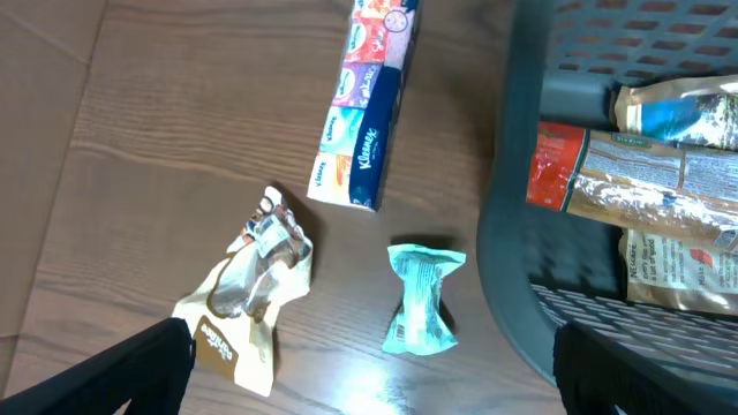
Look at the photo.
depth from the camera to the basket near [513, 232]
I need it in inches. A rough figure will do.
Close to 6 in.

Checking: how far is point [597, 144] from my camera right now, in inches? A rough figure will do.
It's 13 in away.

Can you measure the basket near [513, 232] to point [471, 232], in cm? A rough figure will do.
Estimated: 28 cm.

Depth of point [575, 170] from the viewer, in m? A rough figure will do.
It's roughly 0.34 m from the lens.

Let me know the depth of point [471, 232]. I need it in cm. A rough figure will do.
Depth: 44 cm.

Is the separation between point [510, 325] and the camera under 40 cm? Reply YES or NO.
YES

